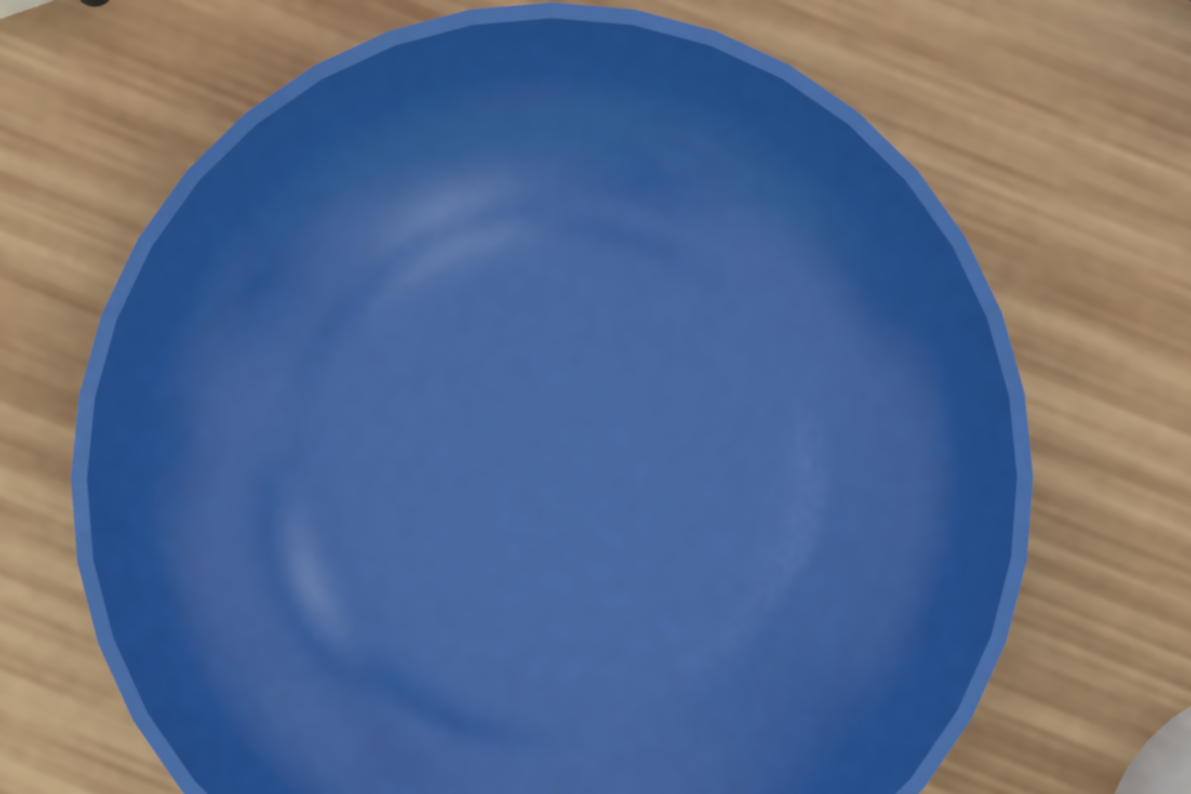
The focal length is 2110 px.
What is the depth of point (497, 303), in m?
0.429
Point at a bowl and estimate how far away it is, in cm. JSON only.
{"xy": [552, 431], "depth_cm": 42.8}
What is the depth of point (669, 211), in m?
0.425
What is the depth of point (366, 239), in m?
0.423
